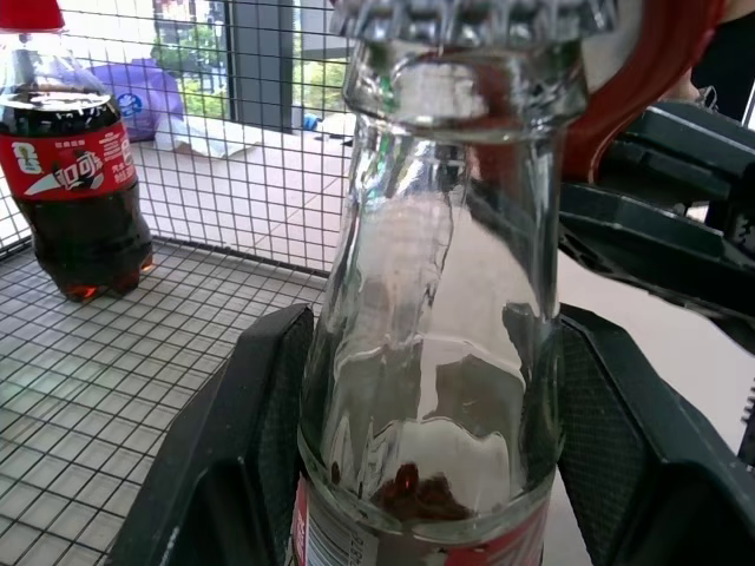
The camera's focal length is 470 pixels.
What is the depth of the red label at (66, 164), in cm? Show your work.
True size ≈ 3.1 cm
Edges: (64, 136), (70, 199)
Size in pixels = sqrt((70 - 64)^2 + (199 - 136)^2) = 63 px
Depth = focal length * true size / size in pixels = 470 * 3.1 / 63 = 23.1 cm
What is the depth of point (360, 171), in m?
0.075
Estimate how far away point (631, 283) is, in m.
0.098
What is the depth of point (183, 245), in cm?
34.6
